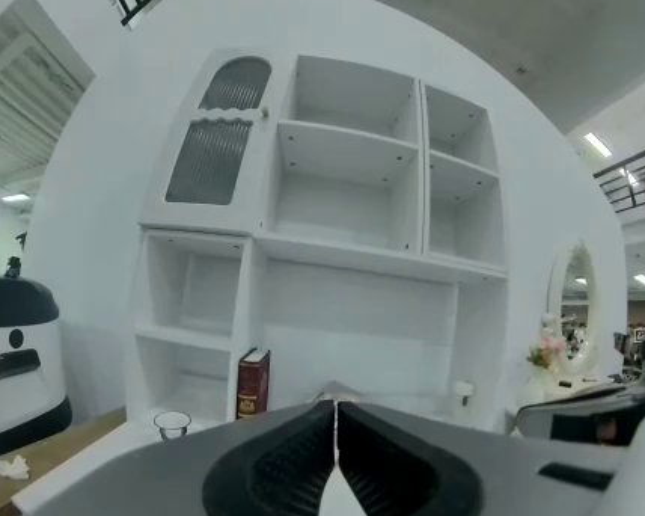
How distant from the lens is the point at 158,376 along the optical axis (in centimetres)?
54.1

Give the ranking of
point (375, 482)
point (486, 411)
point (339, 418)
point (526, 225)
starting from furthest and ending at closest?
1. point (526, 225)
2. point (486, 411)
3. point (339, 418)
4. point (375, 482)

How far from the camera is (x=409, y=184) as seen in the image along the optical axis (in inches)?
25.18

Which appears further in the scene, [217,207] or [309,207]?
[309,207]

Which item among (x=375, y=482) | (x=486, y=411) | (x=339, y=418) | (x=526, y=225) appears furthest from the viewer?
(x=526, y=225)

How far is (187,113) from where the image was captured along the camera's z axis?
0.565m

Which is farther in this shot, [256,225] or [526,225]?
[526,225]

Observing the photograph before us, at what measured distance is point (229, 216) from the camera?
50.7cm

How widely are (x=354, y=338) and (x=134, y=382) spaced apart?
2.185 ft

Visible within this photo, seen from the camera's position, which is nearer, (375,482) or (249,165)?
(375,482)

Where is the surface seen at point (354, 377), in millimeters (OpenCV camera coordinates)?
(108, 404, 696)

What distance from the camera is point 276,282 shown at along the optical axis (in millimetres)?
747

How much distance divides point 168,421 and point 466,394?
81.0 centimetres

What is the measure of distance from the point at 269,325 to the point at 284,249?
276 millimetres

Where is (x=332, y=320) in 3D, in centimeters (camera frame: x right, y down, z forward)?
(3.2, 20.7, 73.2)

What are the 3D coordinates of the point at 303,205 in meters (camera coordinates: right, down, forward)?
(-0.066, -0.183, 0.799)

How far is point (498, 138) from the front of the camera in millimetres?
663

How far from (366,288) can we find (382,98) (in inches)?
28.00

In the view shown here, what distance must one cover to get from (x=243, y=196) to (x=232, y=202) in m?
0.028

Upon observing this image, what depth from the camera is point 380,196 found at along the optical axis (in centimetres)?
82.1

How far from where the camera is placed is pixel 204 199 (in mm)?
519

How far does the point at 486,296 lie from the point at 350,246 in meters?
0.481

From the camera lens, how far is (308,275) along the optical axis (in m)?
0.757
